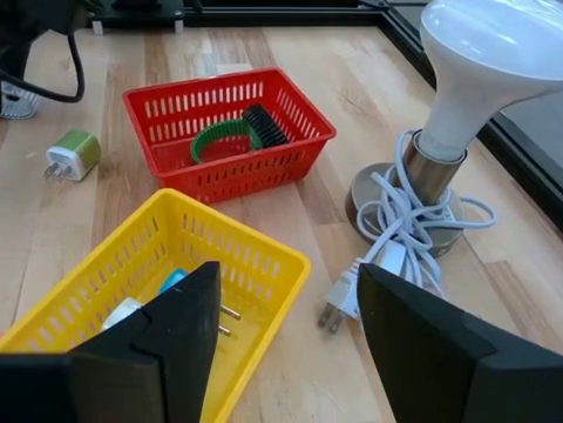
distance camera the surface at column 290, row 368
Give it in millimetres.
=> 243 millimetres
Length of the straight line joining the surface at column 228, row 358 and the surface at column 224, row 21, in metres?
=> 0.48 metres
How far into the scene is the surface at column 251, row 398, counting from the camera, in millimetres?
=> 228 millimetres
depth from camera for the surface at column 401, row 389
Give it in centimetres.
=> 8 centimetres
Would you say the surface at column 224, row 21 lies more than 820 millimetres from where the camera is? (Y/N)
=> N
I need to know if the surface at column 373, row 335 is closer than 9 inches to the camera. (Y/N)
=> Y
